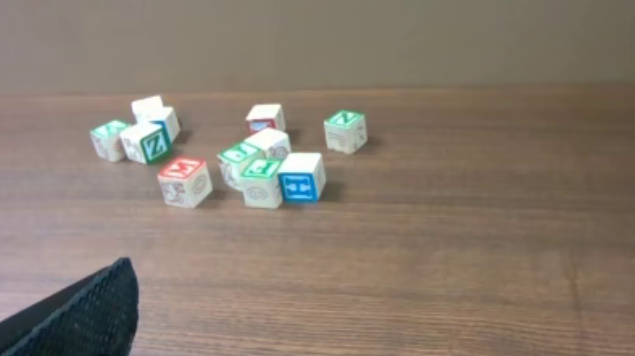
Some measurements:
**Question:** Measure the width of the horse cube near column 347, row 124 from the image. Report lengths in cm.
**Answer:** 4 cm

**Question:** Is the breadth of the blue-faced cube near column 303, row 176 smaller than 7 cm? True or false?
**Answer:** true

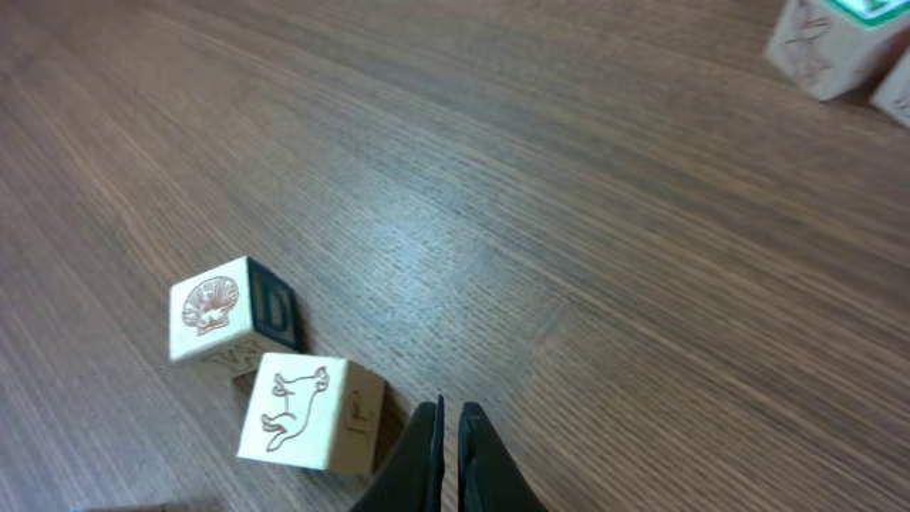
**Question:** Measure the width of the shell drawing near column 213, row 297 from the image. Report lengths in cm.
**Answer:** 2 cm

